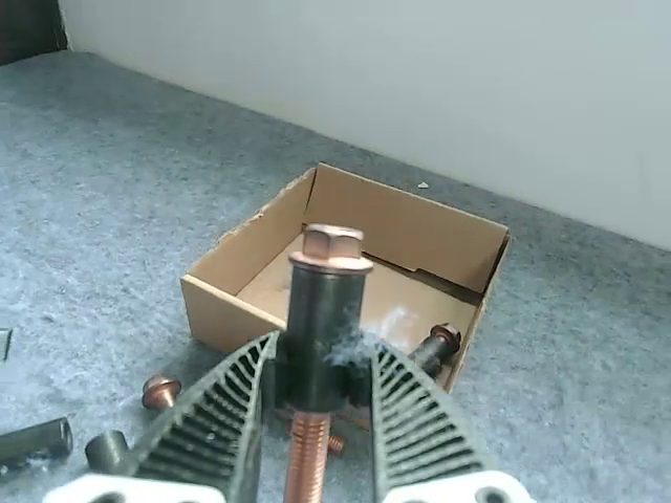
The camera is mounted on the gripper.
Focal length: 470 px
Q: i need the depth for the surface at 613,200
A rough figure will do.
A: About 16 inches.
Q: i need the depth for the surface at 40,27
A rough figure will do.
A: About 25 inches.
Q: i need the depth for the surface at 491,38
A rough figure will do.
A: About 15 inches.
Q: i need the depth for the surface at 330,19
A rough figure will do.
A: About 18 inches.
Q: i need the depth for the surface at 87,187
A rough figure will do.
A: About 16 inches.
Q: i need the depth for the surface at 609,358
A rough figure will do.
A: About 12 inches.
